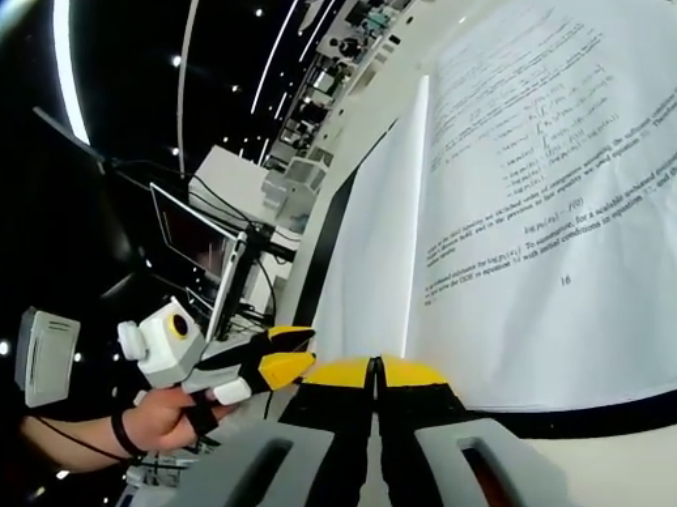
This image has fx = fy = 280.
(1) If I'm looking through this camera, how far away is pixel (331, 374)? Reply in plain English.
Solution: In camera coordinates, pixel (331, 374) has a depth of 92 millimeters.
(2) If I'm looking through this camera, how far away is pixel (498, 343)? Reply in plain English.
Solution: In camera coordinates, pixel (498, 343) has a depth of 71 millimeters.
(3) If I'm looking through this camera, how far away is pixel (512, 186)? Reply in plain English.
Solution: In camera coordinates, pixel (512, 186) has a depth of 87 millimeters.
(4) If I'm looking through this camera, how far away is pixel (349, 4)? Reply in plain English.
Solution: In camera coordinates, pixel (349, 4) has a depth of 3719 millimeters.
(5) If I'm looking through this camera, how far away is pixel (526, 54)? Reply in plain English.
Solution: In camera coordinates, pixel (526, 54) has a depth of 98 millimeters.
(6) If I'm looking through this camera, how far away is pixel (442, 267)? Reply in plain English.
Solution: In camera coordinates, pixel (442, 267) has a depth of 113 millimeters.
